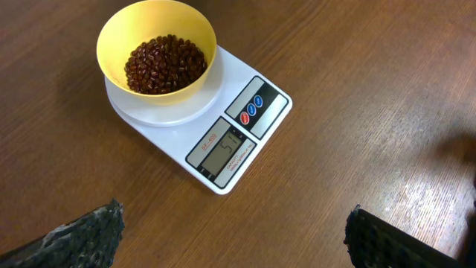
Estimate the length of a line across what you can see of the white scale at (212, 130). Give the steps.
Real span ≈ 15.2 cm
Opposite edges: (158, 147), (229, 53)
Apparent span = sqrt((229 - 158)^2 + (147 - 53)^2) = 118 px
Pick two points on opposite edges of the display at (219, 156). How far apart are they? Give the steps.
Real span ≈ 5.1 cm
Opposite edges: (208, 171), (235, 136)
Apparent span = sqrt((235 - 208)^2 + (171 - 136)^2) = 44 px
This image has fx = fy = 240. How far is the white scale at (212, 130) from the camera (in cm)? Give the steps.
Distance from the camera = focal length * real span / apparent span = 240 * 15.2 / 118 = 30.9 cm
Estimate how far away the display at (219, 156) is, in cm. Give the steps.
Distance from the camera = focal length * real span / apparent span = 240 * 5.1 / 44 = 27.8 cm
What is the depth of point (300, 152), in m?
0.31
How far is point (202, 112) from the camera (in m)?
0.28
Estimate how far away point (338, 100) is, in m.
0.34
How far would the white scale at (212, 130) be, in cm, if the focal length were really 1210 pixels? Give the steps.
Distance from the camera = focal length * real span / apparent span = 1210 * 15.2 / 118 = 155.9 cm
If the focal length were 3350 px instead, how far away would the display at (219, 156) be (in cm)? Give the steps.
Distance from the camera = focal length * real span / apparent span = 3350 * 5.1 / 44 = 388.3 cm
